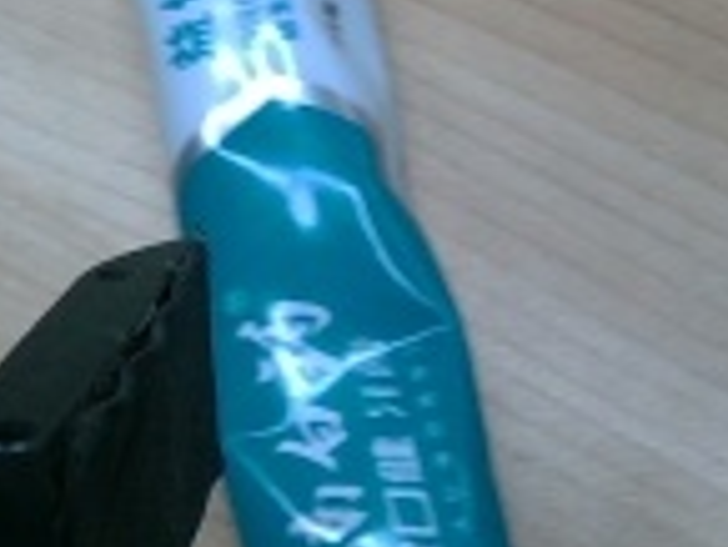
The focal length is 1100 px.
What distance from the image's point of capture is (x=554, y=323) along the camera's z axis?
169 millimetres

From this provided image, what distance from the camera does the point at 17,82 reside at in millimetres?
186

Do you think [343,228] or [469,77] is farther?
[469,77]

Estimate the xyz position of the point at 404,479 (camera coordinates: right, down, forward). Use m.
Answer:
(0.006, 0.027, 0.143)

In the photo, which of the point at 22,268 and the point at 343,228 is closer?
the point at 343,228

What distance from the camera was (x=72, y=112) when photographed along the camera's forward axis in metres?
0.184

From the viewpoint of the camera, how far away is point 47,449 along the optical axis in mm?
68

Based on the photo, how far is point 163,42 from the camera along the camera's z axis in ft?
0.546

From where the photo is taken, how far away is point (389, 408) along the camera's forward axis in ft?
0.486

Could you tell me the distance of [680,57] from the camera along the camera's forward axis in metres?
0.180

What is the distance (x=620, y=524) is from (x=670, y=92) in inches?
2.80

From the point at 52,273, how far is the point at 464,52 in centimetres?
7.6

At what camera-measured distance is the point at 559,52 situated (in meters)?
0.182

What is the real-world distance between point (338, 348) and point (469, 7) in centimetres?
6.8

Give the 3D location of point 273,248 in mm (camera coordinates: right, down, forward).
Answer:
(-12, -4, 154)

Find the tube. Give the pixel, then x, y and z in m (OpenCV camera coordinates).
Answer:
(333,393), at (-0.004, 0.016, 0.150)

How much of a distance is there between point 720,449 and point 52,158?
116 millimetres
